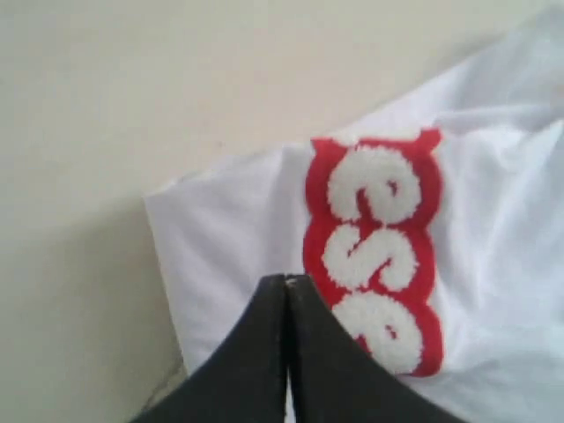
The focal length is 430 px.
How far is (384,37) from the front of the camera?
0.304 m

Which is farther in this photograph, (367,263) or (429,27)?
(429,27)

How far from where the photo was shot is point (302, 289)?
0.105 m

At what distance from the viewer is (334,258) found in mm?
221

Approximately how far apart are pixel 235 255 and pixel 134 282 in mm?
70

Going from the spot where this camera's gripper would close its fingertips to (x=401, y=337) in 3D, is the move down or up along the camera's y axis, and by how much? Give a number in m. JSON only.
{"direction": "down", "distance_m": 0.038}

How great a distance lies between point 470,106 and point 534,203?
69mm

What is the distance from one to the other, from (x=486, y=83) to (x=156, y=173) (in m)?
0.214

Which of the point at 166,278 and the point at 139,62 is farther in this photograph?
the point at 139,62

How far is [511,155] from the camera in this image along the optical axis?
0.236 m

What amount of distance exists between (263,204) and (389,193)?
6.3 centimetres

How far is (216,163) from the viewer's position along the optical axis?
27.1 cm

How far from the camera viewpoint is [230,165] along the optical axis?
0.221 meters

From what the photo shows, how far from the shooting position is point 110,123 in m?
0.272

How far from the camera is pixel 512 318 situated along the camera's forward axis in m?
0.228

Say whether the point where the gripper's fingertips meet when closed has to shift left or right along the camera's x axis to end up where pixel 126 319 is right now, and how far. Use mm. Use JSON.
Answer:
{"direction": "left", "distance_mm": 88}

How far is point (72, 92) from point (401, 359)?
0.802 ft

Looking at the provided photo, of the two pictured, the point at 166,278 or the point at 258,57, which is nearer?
the point at 166,278

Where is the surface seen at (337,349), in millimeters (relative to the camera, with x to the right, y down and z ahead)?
(10, 29, 79)

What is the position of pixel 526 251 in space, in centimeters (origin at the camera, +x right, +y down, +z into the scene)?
(13.5, 3.3, 24.0)

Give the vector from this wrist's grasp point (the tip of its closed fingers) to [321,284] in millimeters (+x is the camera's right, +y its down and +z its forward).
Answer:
(19, 14, 98)

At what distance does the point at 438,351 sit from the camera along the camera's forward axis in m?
0.210

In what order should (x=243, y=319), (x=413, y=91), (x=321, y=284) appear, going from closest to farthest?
1. (x=243, y=319)
2. (x=321, y=284)
3. (x=413, y=91)

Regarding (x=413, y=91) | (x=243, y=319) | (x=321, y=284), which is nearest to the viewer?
(x=243, y=319)

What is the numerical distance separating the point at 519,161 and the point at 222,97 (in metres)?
0.179

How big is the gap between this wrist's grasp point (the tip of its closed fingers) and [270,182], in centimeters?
10.6

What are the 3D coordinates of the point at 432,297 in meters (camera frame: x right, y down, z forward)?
(0.076, 0.053, 0.220)
